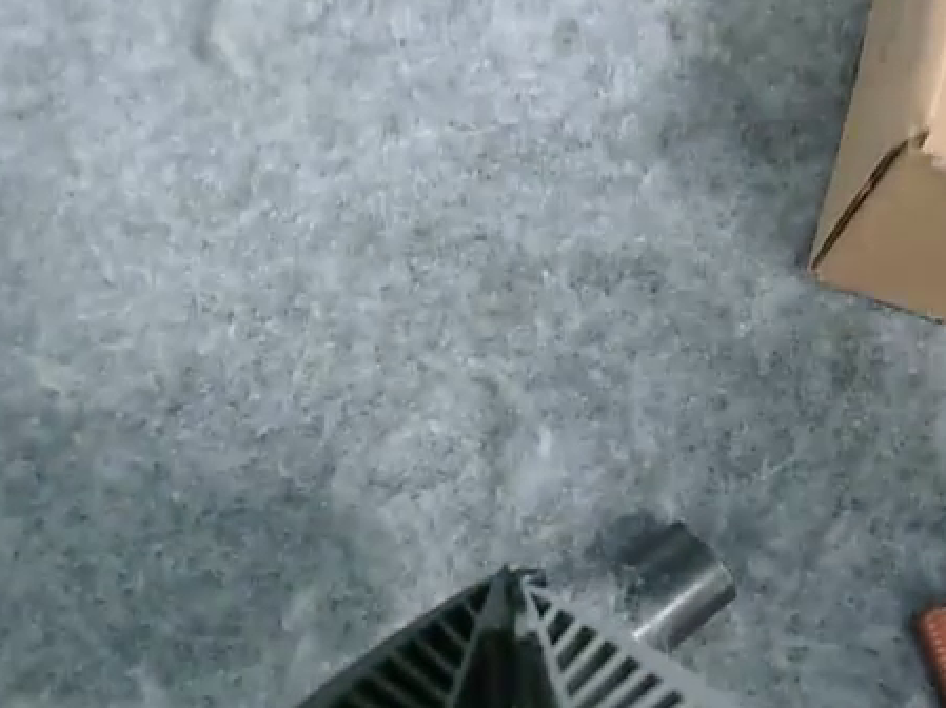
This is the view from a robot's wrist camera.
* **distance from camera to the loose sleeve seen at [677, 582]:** 16.0 centimetres.
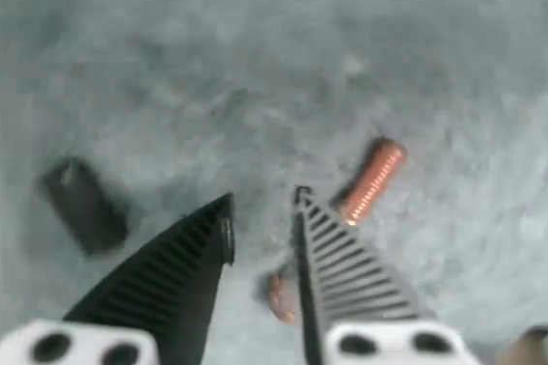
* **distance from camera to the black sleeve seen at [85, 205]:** 14.7 centimetres.
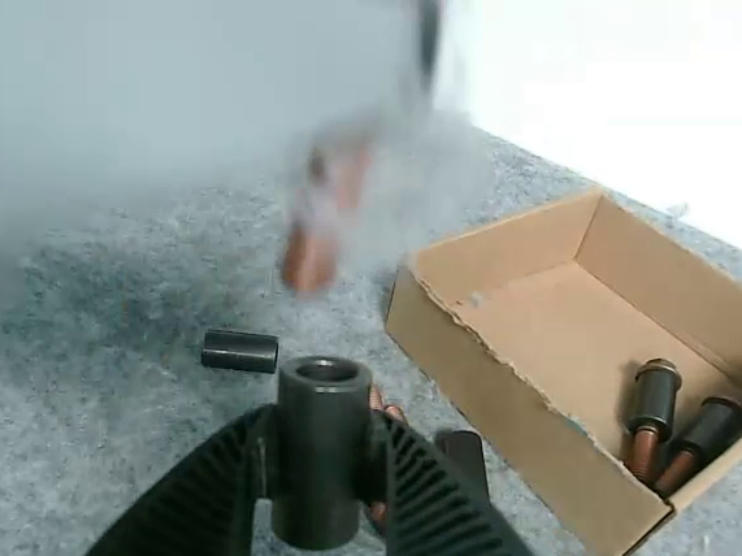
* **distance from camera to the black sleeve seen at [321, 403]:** 11.3 centimetres.
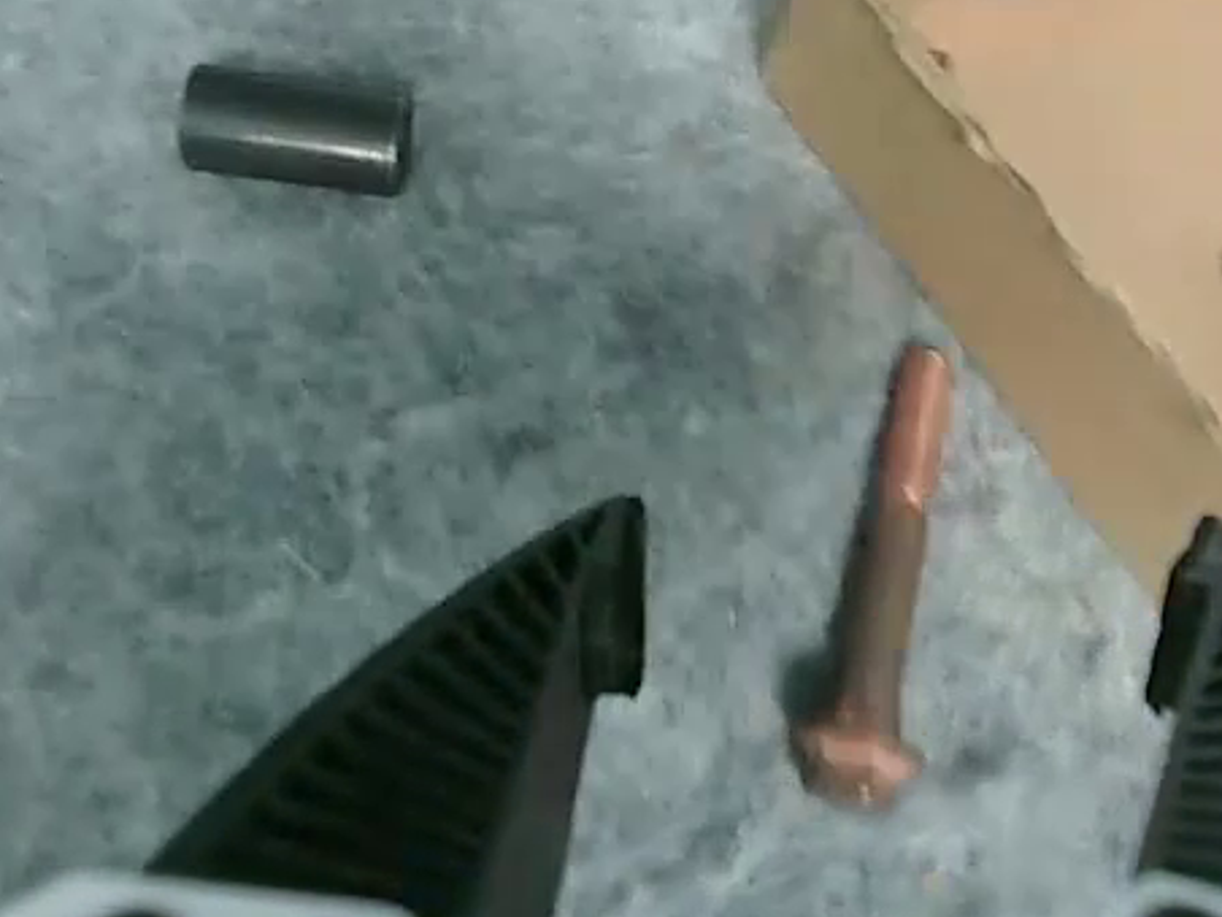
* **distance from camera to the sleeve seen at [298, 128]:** 20.1 centimetres.
